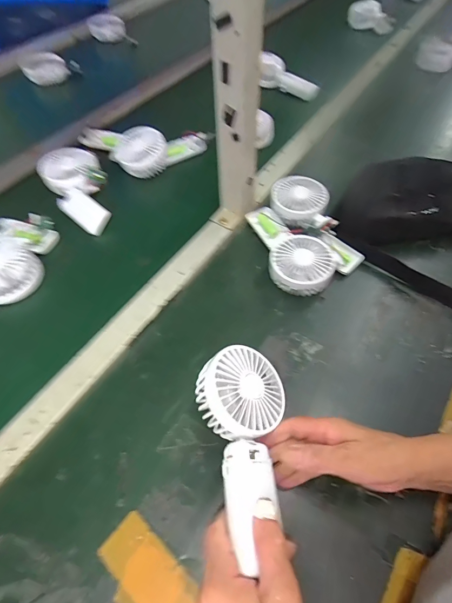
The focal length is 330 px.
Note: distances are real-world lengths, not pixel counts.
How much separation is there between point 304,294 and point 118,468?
0.315m

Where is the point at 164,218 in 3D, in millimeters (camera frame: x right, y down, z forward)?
(-129, -177, 728)

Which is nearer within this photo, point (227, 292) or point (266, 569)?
point (266, 569)

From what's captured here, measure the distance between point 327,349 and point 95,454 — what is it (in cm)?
29.9

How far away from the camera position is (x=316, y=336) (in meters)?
0.441

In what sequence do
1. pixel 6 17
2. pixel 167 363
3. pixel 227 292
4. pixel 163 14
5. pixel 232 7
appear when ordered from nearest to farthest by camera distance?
pixel 232 7 < pixel 167 363 < pixel 227 292 < pixel 163 14 < pixel 6 17

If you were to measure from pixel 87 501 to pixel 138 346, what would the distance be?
6.91 inches

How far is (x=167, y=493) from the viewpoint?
352mm

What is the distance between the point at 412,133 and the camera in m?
1.056

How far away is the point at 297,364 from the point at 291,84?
698 millimetres

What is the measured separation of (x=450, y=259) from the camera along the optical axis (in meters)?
0.491

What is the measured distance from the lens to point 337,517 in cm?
32.8

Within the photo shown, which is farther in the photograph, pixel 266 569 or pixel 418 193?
pixel 418 193

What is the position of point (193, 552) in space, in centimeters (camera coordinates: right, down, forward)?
(-3.0, 24.1, 32.2)

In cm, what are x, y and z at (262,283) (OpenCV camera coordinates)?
(5.5, -2.6, 49.0)

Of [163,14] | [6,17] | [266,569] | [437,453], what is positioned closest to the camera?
[266,569]

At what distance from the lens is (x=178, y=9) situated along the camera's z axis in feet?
2.534

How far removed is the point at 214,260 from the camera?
51.6cm

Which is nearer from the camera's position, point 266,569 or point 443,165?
point 266,569

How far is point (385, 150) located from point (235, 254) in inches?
36.07

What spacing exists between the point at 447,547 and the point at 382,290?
310 mm

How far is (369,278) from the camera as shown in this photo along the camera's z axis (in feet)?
1.619

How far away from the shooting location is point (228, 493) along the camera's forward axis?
270 mm
